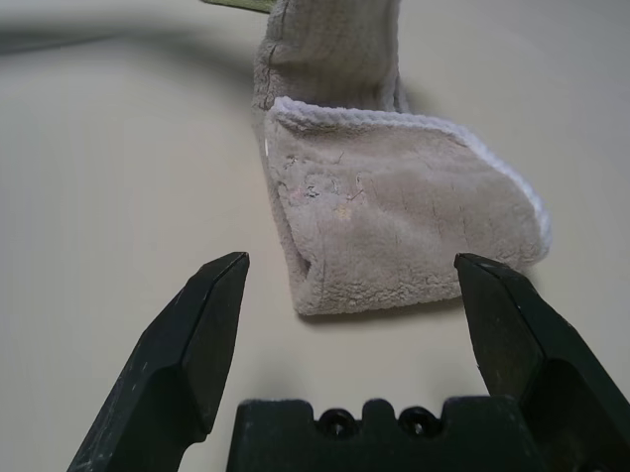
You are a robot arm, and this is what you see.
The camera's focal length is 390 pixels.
Of pixel 404,397 and pixel 378,423, the one farther from the camera is pixel 404,397.
Pixel 569,210 appears at a camera distance of 11 in.
Pixel 403,202 is at a depth of 8 in.
From the viewpoint of this photo, pixel 282,105 is 9 in away.
